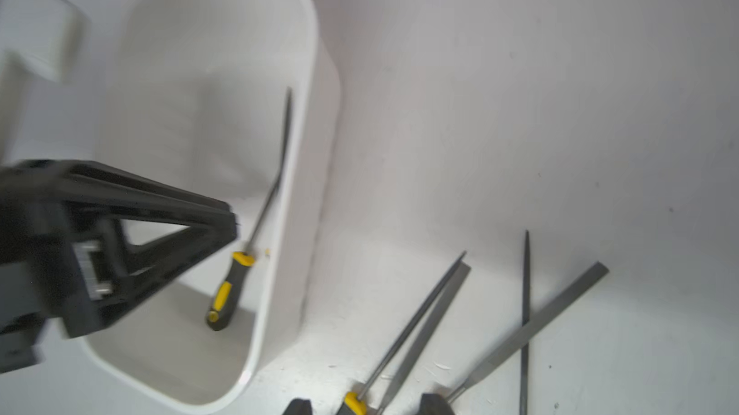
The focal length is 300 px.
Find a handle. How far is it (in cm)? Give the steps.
Pixel: (225, 302)
Opposite edges: (213, 330), (246, 254)
Apparent size = sqrt((246 - 213)^2 + (330 - 254)^2) = 83 px
True size: about 6.2 cm
Depth = focal length * true size / apparent size = 300 * 6.2 / 83 = 22.4 cm
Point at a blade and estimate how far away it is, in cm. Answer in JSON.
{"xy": [452, 288], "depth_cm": 19.3}
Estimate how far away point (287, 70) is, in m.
0.241
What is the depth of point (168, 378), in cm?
19.5
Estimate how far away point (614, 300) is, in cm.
16.5
